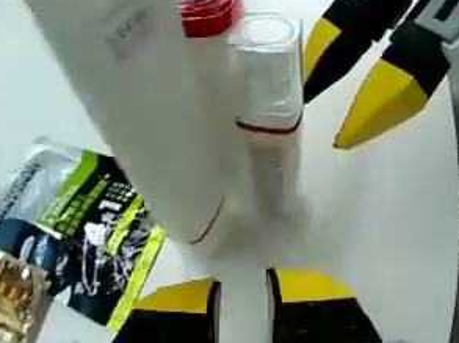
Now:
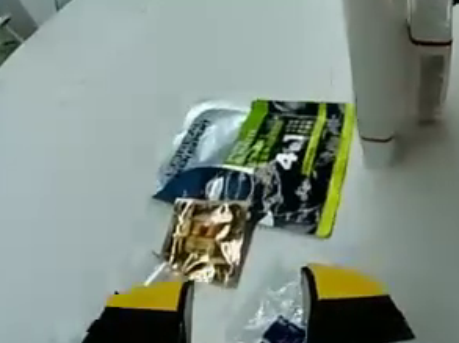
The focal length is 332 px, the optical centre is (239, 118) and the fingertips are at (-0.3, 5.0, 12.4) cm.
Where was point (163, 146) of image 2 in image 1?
[0, 183]
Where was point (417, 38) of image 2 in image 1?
[239, 118]
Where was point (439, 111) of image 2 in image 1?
[283, 208]
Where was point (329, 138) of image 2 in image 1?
[147, 215]
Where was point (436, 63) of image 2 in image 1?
[271, 154]
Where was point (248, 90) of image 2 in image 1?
[88, 135]
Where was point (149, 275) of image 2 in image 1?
out of view
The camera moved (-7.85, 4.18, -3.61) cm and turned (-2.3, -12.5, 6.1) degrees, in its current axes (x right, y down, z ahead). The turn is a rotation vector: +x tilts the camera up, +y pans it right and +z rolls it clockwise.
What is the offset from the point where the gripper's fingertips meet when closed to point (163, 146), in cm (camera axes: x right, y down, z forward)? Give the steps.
In image 1: (0, 183)
Lens distortion: too large to triangulate
Depth: about 31.2 cm
Right of the camera: about -7.3 cm
Down from the camera: about 2.7 cm
Offset = (right, down, depth) - fingertips = (-7.3, 2.7, 31.2) - (-0.3, 5.0, 12.4) = (-7.0, -2.3, 18.8) cm
Between the fingers? no
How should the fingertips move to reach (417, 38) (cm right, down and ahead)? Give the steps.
In image 1: (239, 118)
Lens distortion: too large to triangulate
Depth: about 17.7 cm
Right of the camera: about 10.8 cm
Down from the camera: about -4.8 cm
Offset = (right, down, depth) - fingertips = (10.8, -4.8, 17.7) - (-0.3, 5.0, 12.4) = (11.1, -9.8, 5.3) cm
Between the fingers? no
